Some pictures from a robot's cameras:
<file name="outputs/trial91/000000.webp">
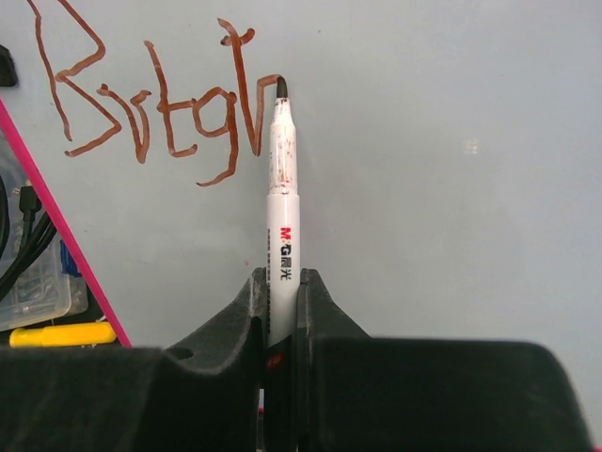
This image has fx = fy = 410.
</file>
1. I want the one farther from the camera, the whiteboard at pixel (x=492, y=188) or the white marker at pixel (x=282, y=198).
The whiteboard.
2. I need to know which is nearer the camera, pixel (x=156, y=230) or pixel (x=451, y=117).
Pixel (x=451, y=117).
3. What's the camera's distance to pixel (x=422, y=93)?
About 5.1 in.
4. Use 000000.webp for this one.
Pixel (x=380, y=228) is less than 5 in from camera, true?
No.
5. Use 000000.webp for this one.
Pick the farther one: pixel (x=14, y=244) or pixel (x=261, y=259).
Pixel (x=14, y=244).
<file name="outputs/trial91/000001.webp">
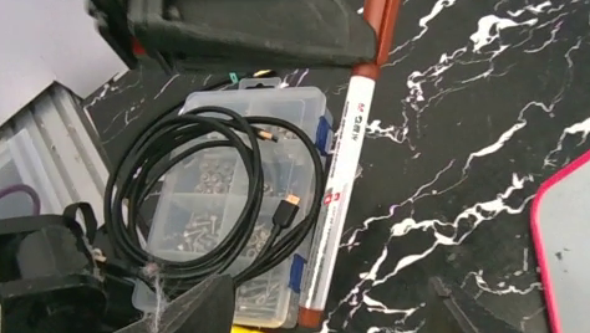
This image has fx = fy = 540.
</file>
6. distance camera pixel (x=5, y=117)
About 26.0 in.
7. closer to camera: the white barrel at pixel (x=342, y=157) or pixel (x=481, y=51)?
The white barrel at pixel (x=342, y=157).
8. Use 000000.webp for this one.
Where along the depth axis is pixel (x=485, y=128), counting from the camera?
About 5.4 in.
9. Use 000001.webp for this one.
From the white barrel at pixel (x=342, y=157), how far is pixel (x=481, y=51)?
About 12.1 in.
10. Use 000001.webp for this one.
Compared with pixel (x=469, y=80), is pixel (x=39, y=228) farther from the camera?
No.
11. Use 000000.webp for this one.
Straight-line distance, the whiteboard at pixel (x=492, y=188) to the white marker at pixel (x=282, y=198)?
About 3.4 in.
